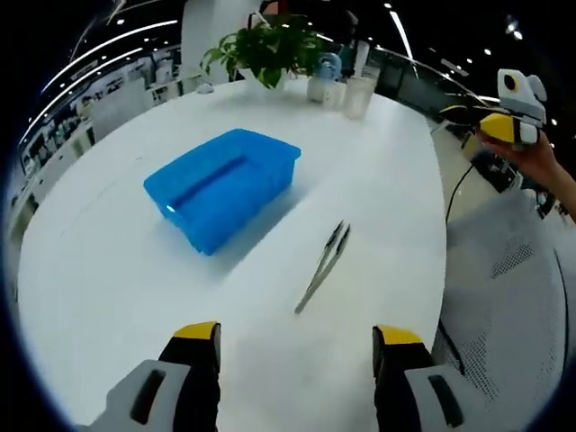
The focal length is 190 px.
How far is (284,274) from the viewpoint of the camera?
0.184 metres

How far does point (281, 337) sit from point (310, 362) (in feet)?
0.112

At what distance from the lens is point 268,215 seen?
0.227 meters

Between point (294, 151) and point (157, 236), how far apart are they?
204mm

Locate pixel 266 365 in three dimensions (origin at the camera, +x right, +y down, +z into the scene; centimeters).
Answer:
(-2.7, 11.2, 13.0)

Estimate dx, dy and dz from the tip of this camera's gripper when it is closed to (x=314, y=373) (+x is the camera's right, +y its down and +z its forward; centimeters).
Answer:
(1.0, 6.2, 1.4)

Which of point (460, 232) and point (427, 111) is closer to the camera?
point (460, 232)

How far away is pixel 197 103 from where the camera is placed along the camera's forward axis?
0.519 m

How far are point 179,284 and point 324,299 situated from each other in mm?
147

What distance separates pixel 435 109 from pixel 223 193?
6.349 metres

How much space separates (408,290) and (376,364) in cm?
13.8

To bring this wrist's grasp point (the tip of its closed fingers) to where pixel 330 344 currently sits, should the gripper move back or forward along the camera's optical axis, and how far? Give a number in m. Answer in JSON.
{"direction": "forward", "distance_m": 0.031}

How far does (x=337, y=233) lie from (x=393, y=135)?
0.474m

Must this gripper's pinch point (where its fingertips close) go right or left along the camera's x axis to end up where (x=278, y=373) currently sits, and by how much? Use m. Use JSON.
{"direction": "left", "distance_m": 0.020}

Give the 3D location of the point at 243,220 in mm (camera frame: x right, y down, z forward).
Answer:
(-61, -13, 205)

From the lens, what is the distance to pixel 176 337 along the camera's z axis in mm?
74

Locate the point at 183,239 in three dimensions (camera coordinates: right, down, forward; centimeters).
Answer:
(-13.4, 0.9, 19.2)

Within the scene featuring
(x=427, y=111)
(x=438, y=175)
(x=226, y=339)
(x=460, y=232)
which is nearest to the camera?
(x=226, y=339)

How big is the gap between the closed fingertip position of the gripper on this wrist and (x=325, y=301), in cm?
6.1

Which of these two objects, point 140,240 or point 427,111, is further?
point 427,111

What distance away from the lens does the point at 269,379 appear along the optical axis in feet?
0.404

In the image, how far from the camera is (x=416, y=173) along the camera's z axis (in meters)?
0.351

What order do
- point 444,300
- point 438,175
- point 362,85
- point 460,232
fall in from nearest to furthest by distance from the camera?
point 444,300
point 460,232
point 438,175
point 362,85

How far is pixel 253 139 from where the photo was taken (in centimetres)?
25.4

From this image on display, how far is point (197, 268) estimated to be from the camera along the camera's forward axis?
0.175m

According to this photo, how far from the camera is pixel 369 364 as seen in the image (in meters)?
0.135
